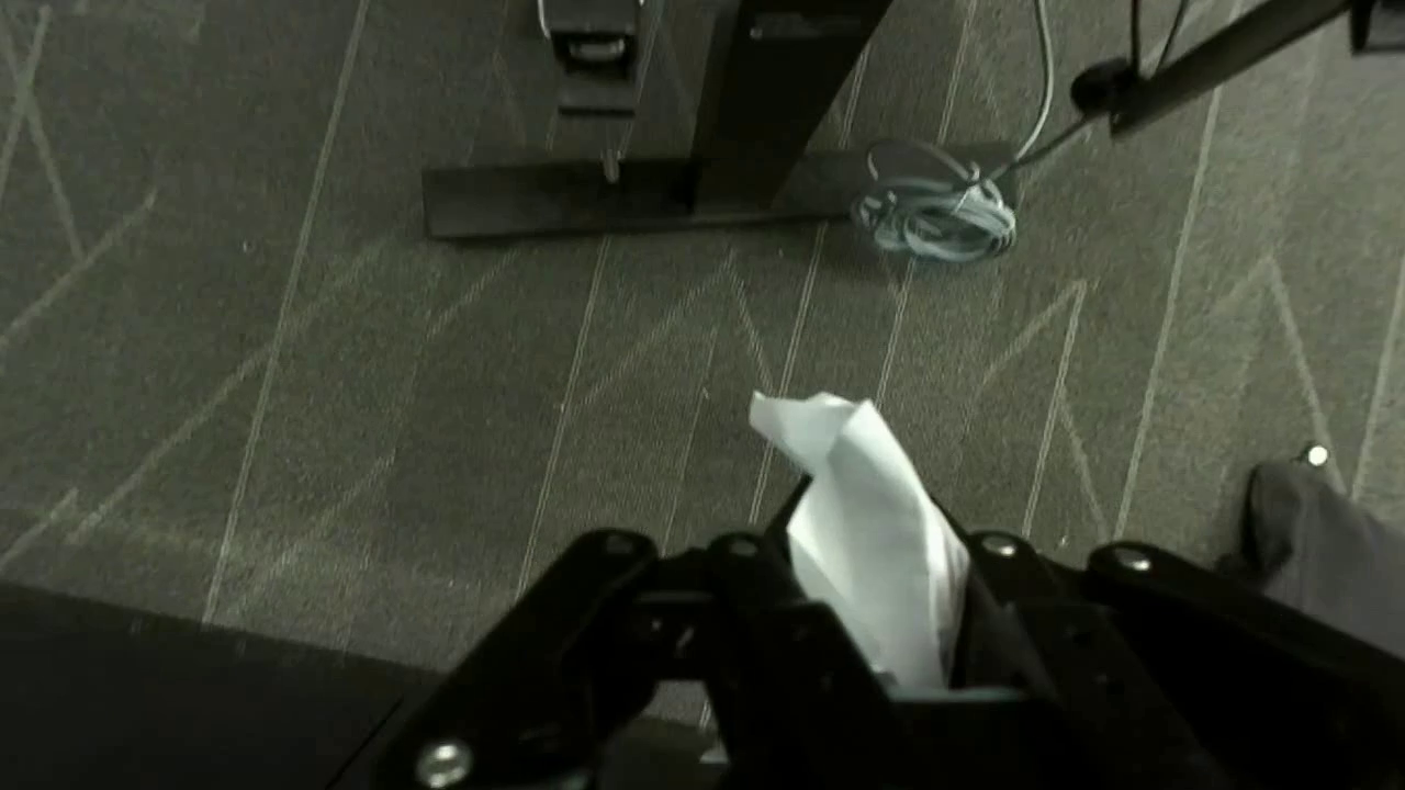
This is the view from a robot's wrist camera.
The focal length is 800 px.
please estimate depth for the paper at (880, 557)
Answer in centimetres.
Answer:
~12.1 cm
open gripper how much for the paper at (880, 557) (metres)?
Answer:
~0.023 m
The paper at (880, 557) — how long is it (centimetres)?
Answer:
~5.6 cm
